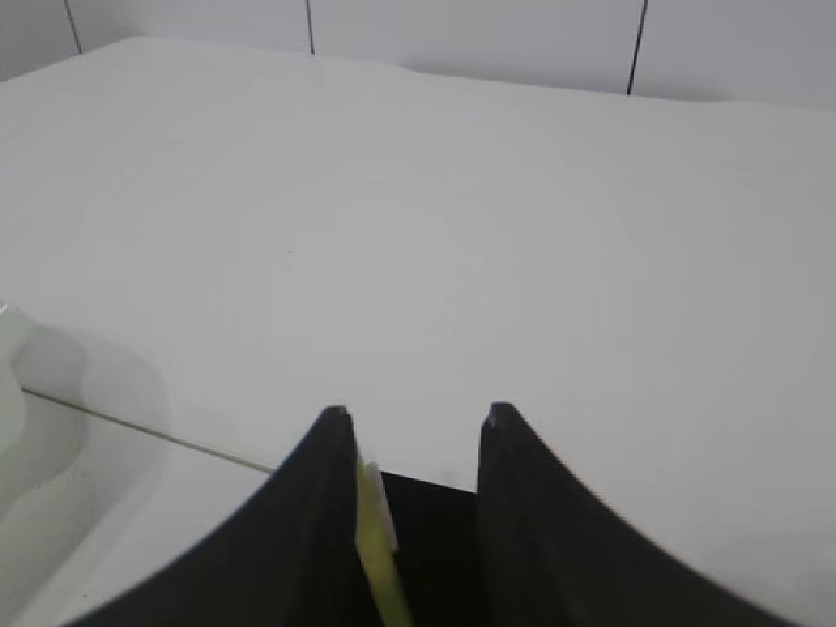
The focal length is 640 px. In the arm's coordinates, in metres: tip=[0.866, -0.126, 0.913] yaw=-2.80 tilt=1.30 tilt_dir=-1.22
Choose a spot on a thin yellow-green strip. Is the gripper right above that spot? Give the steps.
Thin yellow-green strip: at (379, 536)
Going straight down, the gripper lands at: (412, 611)
Error right in the picture ≈ -0.008 m
Error up in the picture ≈ 0.010 m
Picture right, in the arm's axes = (cos(yaw), sin(yaw)) = (cos(-2.80), sin(-2.80)) = (-0.942, -0.335)
Picture up, in the arm's axes = (-sin(yaw), cos(yaw)) = (0.335, -0.942)
Move = error right × picture right + error up × picture up = -0.008 × (-0.942, -0.335) + 0.010 × (0.335, -0.942) = (0.011, -0.007) m
New position = tip + move = (0.866, -0.126) + (0.011, -0.007) = (0.877, -0.133) m
Length of the move = √(0.011² + (-0.007)²) = 0.013 m
Lined up (within 0.02 m)? 0.013 < 0.02, so yes
